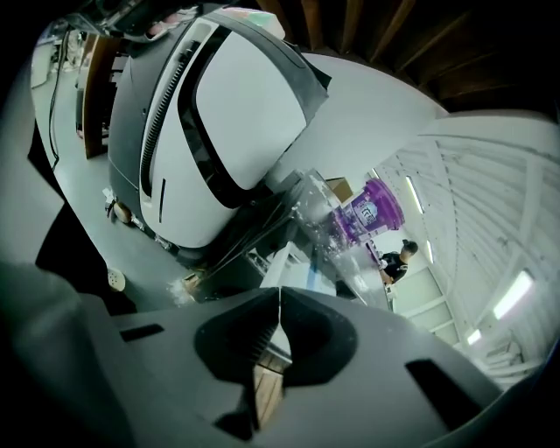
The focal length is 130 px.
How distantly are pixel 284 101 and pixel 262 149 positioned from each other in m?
0.13

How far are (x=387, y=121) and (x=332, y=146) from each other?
65.7 cm

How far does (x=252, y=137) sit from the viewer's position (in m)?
0.28

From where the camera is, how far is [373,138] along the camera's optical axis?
3.547 feet

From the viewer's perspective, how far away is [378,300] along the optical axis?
0.31m

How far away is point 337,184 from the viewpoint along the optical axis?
0.92 meters

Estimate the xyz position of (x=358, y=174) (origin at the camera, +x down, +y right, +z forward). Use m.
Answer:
(-0.555, 0.916, 1.365)

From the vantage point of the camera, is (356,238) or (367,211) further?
(356,238)

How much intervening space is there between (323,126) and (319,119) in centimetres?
8.1

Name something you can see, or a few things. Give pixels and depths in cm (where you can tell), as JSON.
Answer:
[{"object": "tub", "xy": [370, 210], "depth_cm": 30.5}, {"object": "drawer", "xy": [288, 260]}]

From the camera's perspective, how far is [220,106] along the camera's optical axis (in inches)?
8.32

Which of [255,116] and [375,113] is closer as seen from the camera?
[255,116]

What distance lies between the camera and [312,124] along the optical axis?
1.17 metres

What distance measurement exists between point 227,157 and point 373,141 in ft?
5.03

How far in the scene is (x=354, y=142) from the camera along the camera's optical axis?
1.16 meters

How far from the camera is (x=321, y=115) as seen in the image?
1096 mm

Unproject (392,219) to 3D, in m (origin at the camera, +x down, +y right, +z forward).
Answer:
(-0.007, 0.292, 0.282)

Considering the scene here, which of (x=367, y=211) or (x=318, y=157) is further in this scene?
(x=318, y=157)
